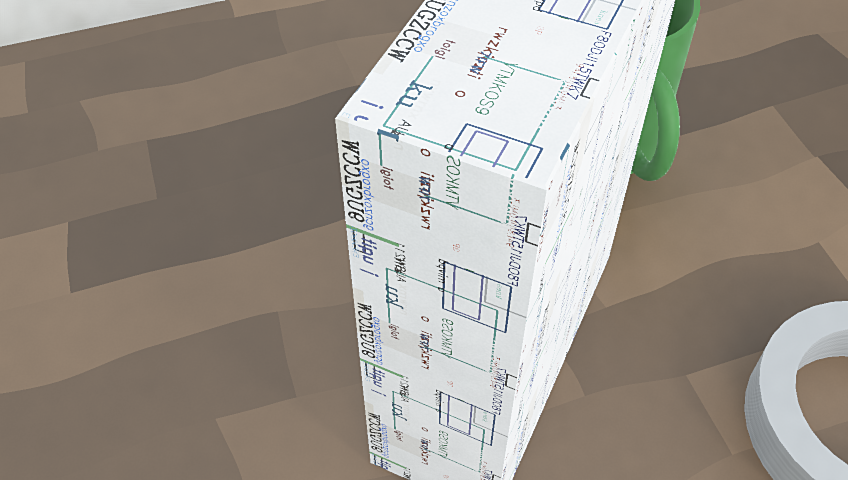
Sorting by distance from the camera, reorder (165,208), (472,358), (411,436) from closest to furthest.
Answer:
(472,358) < (411,436) < (165,208)

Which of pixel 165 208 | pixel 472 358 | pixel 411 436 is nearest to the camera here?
pixel 472 358

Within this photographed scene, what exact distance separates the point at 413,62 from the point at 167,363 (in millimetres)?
242

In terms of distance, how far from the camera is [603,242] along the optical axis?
1.364 ft

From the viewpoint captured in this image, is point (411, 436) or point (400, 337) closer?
point (400, 337)

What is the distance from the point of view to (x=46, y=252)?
47.7 cm

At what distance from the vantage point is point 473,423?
333 mm

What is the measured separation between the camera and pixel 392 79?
0.818ft

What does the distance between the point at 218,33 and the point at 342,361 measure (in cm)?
26.0

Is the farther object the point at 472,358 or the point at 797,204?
the point at 797,204

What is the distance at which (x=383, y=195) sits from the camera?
25.6cm

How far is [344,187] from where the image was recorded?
262 millimetres

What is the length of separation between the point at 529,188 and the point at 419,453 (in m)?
0.18

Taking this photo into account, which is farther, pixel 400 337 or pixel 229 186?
pixel 229 186

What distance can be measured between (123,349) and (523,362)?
0.745 feet

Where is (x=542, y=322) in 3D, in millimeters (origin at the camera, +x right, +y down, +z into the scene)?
(40, 28, 308)

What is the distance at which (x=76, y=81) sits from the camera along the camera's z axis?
0.56 metres

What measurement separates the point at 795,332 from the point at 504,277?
8.57 inches

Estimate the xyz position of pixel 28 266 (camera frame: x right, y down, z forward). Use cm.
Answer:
(-20.3, 1.4, 47.1)

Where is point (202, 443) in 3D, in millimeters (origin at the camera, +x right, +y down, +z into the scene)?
(-99, 91, 409)

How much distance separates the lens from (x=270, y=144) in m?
0.53

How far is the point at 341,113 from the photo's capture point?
24.1 centimetres

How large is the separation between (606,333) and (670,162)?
0.294 feet
